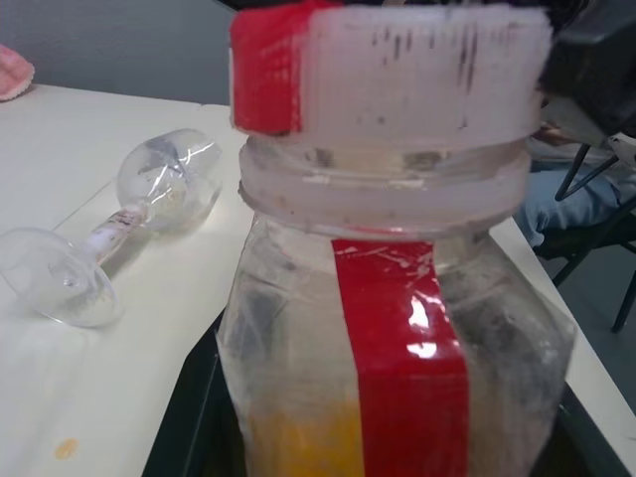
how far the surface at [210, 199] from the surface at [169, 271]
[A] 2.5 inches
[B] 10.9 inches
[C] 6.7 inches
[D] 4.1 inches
[D] 4.1 inches
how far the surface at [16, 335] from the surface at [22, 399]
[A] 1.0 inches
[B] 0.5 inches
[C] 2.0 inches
[C] 2.0 inches
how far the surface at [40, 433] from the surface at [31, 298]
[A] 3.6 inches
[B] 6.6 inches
[A] 3.6 inches
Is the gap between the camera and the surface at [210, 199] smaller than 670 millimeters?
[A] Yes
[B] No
[A] Yes
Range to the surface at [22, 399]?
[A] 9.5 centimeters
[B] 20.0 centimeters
[B] 20.0 centimeters
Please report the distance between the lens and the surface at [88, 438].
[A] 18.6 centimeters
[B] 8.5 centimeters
[A] 18.6 centimeters
